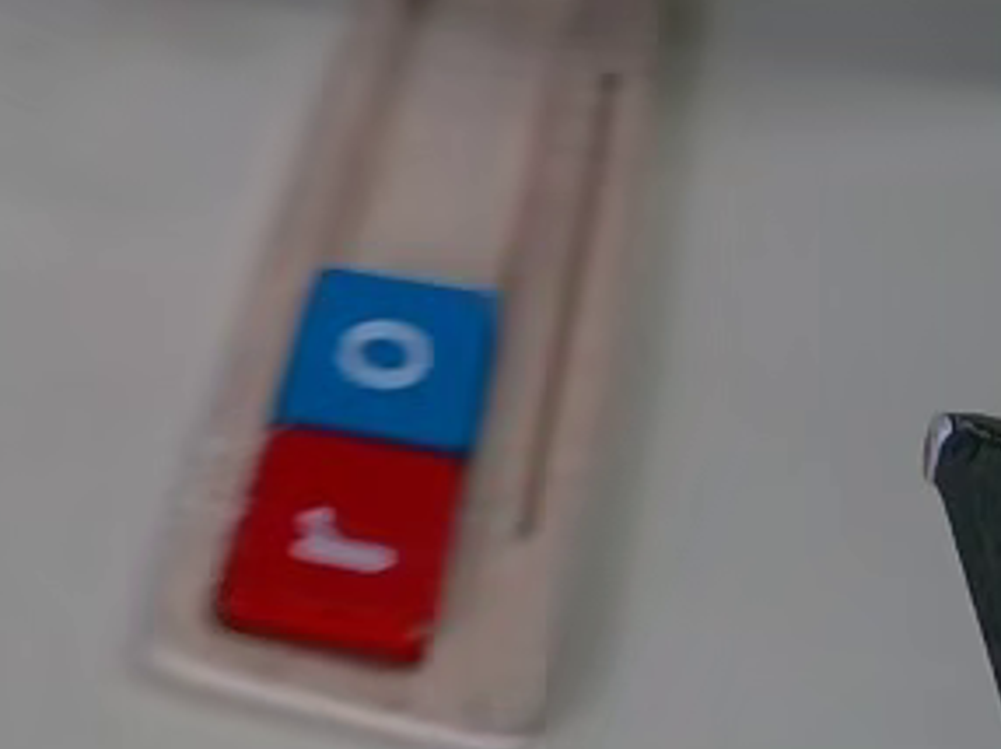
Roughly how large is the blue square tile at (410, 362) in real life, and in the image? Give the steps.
Real size ≈ 3.1 cm
Edge pixels: (295, 343), (488, 375)
Apparent size = √((488 − 295)² + (375 − 343)²) = 196 px
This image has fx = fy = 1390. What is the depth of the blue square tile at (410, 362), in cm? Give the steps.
Depth = focal length × real size ÷ apparent size = 1390 × 3.1 ÷ 196 = 22.0 cm
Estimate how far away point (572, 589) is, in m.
0.205
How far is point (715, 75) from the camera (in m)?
0.264
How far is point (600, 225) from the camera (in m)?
0.242
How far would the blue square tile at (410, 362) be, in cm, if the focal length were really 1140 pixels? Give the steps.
Depth = focal length × real size ÷ apparent size = 1140 × 3.1 ÷ 196 = 18.0 cm
